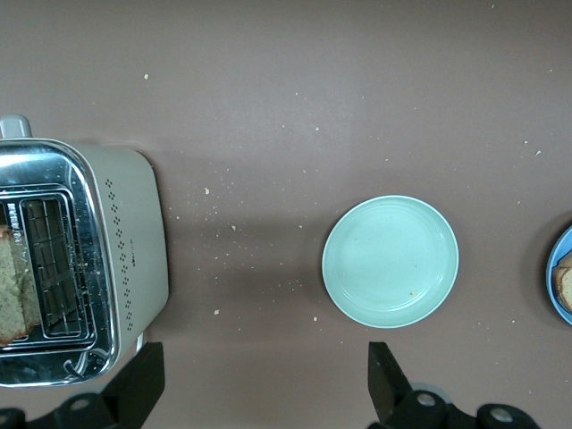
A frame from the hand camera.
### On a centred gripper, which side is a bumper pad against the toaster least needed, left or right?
right

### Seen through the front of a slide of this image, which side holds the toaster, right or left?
left

